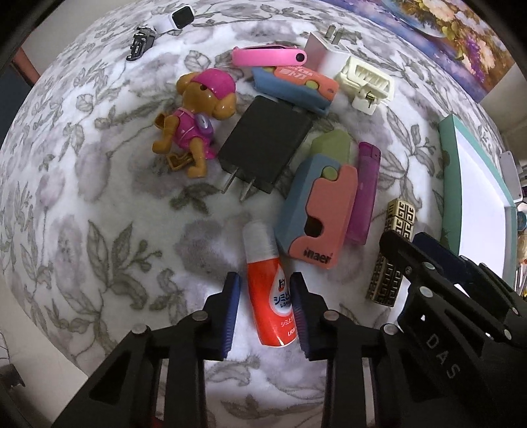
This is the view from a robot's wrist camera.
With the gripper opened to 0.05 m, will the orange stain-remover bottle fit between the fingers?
Yes

